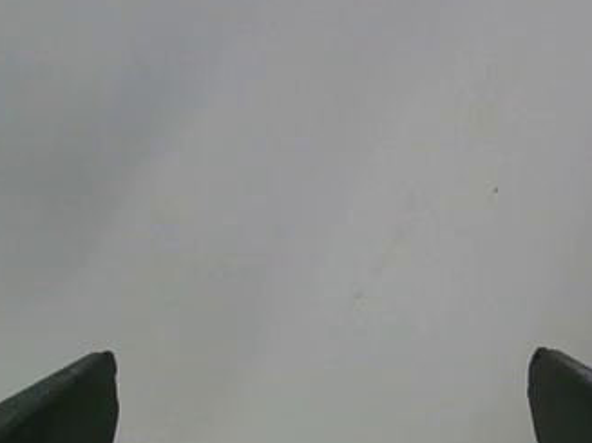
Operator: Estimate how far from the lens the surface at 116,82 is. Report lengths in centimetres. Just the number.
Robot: 30.7
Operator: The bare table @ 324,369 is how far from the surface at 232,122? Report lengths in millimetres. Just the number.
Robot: 119
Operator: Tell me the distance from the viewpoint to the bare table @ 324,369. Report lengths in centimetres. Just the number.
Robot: 31.7
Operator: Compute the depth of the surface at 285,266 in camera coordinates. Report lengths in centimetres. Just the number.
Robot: 32.0
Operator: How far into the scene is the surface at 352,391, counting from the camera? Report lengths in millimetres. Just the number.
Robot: 320
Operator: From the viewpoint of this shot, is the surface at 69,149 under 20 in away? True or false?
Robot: true
